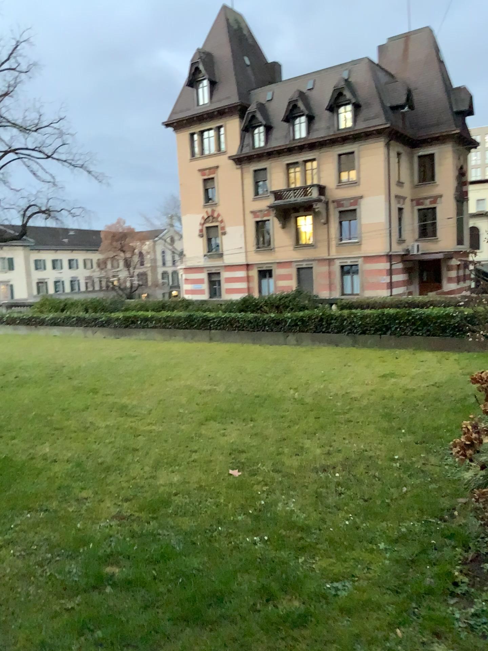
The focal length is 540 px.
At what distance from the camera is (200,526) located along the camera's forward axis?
3.29m

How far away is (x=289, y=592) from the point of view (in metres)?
2.54

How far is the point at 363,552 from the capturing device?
283 cm

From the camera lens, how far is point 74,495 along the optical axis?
3889mm

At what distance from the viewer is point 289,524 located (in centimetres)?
324

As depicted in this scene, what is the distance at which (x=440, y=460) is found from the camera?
4.04m

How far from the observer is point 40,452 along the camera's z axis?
487cm

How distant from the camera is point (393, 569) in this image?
2648mm

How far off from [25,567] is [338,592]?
5.54 ft

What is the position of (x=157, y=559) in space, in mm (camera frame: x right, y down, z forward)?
(-462, 1304, 2930)

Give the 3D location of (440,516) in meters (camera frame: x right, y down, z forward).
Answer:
(1.15, 1.16, 3.17)

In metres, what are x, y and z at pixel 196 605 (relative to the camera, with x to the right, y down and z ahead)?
(-0.22, 1.33, 2.50)

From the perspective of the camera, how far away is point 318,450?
4488 mm

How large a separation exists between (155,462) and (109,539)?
1253 mm
